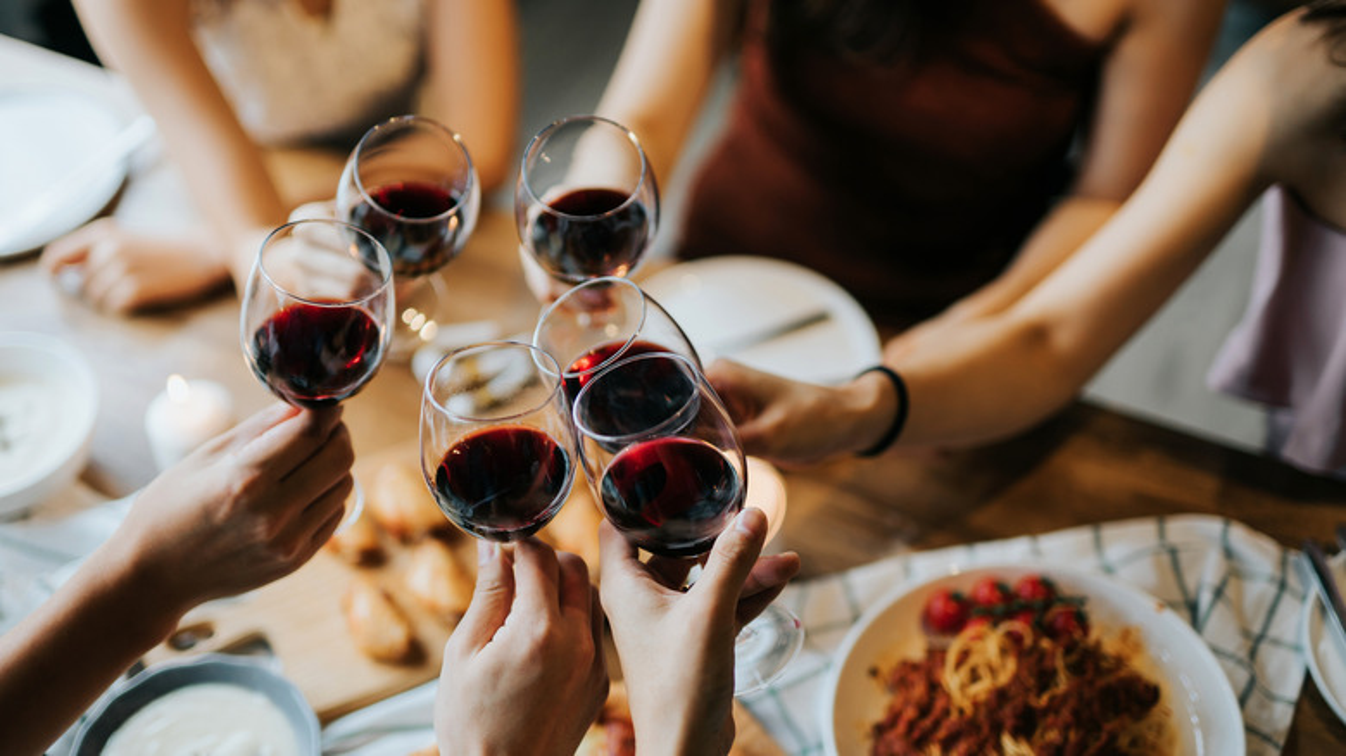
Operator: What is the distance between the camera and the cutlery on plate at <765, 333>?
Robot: 46.3 inches
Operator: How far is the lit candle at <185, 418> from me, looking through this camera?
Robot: 42.9 inches
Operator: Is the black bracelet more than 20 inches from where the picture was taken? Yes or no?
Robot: yes
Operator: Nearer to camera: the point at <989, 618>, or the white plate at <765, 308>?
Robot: the point at <989, 618>
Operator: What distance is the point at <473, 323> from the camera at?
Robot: 47.8 inches
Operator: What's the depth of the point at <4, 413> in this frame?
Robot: 45.0 inches
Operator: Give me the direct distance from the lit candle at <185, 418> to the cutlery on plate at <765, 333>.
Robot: 18.9 inches
